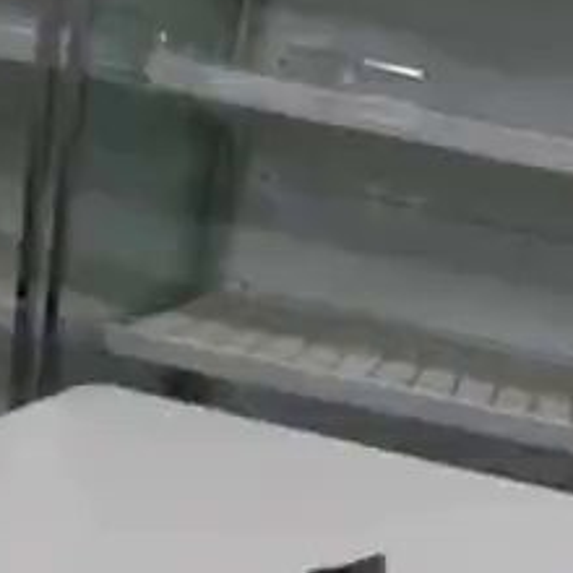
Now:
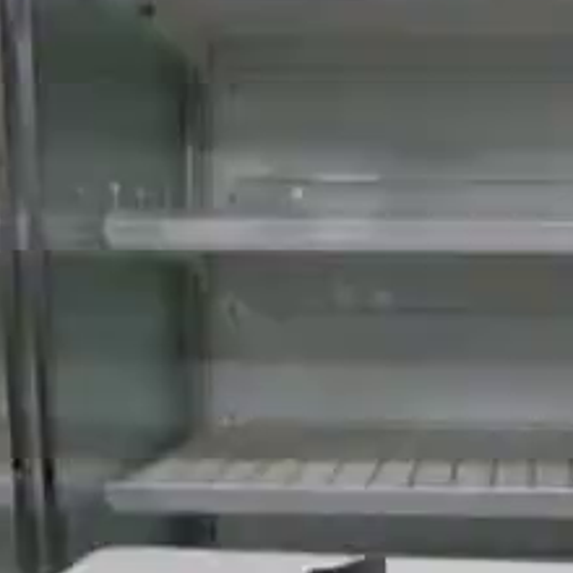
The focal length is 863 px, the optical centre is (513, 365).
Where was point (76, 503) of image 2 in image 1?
[74, 338]
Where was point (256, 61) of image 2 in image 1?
out of view
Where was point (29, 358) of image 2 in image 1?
[50, 181]
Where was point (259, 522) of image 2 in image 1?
[252, 393]
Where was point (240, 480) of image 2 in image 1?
[241, 348]
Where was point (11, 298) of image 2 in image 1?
[41, 116]
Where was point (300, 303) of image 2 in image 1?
[333, 183]
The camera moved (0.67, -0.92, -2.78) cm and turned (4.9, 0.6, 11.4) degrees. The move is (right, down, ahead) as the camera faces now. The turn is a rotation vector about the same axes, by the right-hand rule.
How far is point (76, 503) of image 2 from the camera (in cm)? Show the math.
Match in image 1: (74, 338)
Lens distortion: small
With the camera's turn undone = (74, 338) rotated by (-4.9, -0.6, -11.4) degrees = (71, 501)
Disparity in x = 71 - 76 = -5 px, too small to triangulate
Estimated depth ≈ 115.2 cm
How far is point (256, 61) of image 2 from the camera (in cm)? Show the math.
Match in image 1: out of view, so can't triangulate
Estimated depth ≈ 154.3 cm
